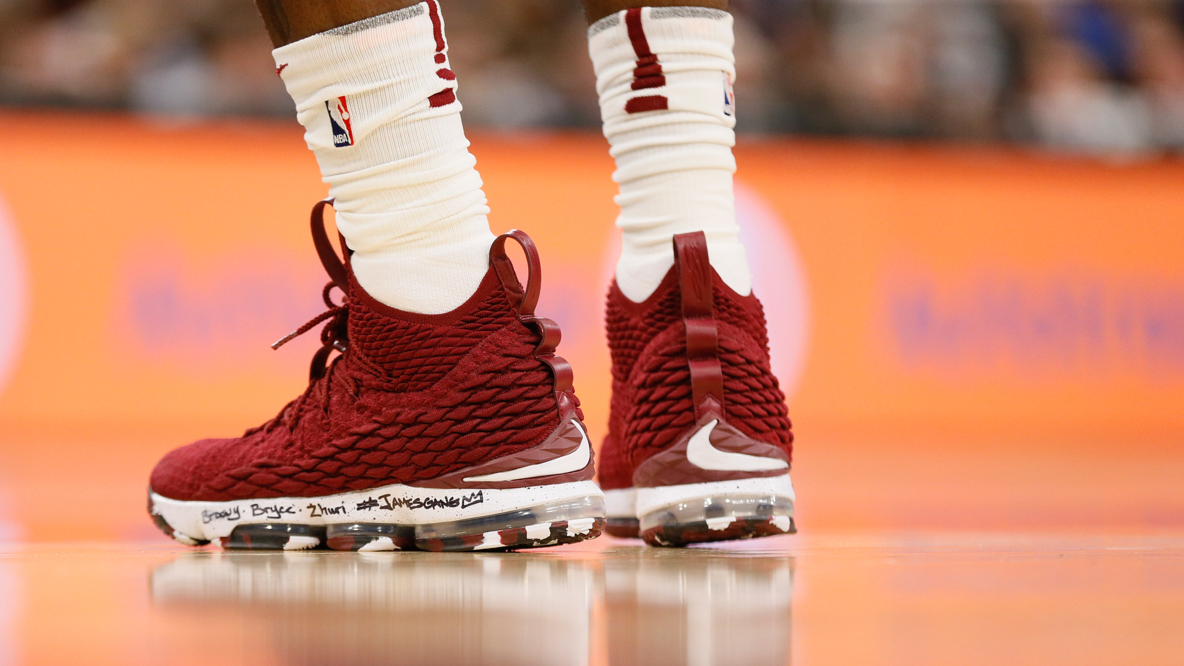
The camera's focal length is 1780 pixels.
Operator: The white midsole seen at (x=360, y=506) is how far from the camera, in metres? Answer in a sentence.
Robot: The depth of the white midsole seen at (x=360, y=506) is 1.262 m.
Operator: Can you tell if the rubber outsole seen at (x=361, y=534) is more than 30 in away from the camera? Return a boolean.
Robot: true
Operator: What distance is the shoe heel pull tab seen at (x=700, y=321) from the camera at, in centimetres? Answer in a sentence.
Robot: From the lens, the shoe heel pull tab seen at (x=700, y=321) is about 133.1 cm away.
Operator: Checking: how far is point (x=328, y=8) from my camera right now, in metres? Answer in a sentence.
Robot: The range from the camera to point (x=328, y=8) is 1.223 m.
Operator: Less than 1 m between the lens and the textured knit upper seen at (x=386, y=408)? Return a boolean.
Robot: false
